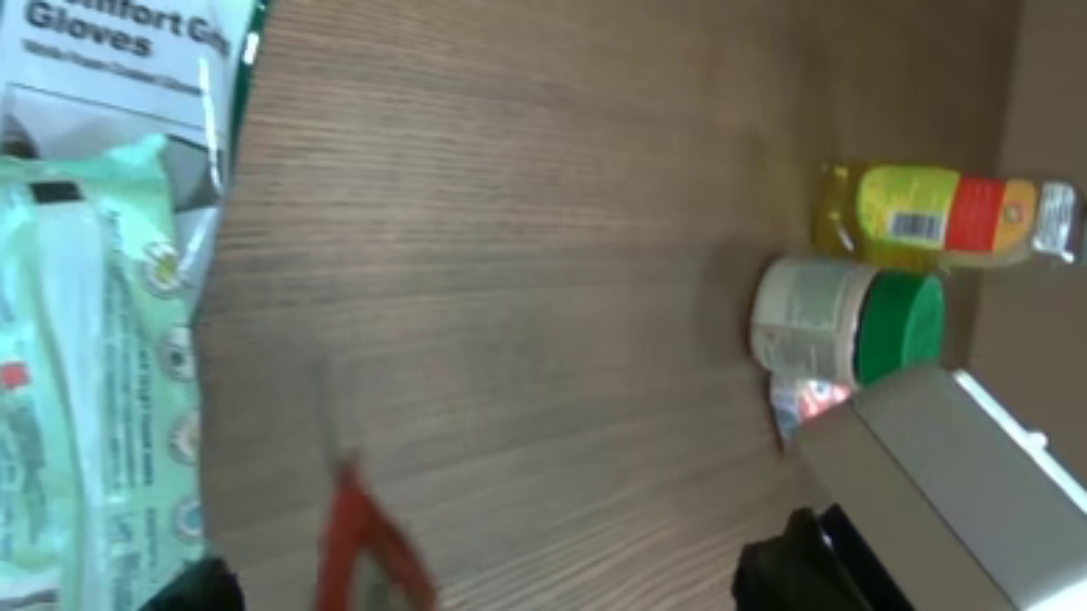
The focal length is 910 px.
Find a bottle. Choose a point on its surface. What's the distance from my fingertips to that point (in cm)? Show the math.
Where the fingertips would meet: at (489, 604), depth ≈ 9.5 cm
Bottle: at (918, 218), depth ≈ 49.9 cm
Forward = object depth − fingertip depth = 49.9 − 9.5 = 40.4 cm
Right of the fingertips ≈ 23.4 cm
Down from the fingertips ≈ -7.1 cm
Total distance = √(forward² + right² + down²) = √(40.4² + 23.4² + (-7.1)²) = 47.2 cm
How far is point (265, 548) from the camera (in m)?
0.27
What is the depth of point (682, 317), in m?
0.44
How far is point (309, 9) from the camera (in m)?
0.25
